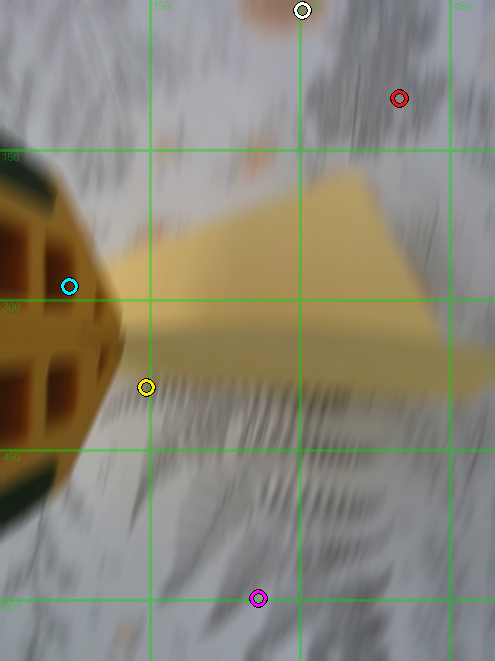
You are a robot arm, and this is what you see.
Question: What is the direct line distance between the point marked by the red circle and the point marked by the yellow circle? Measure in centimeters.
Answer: My estimate is 15.8 centimeters.

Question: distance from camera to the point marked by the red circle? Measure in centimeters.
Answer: 16.7 centimeters from the camera.

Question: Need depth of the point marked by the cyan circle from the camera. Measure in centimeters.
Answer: I'd estimate 7.2 centimeters.

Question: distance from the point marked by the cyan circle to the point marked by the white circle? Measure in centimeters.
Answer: 18.0 centimeters

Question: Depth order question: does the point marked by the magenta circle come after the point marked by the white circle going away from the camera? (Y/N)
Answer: N

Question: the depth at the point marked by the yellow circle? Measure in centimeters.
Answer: I'd say 16.6 centimeters.

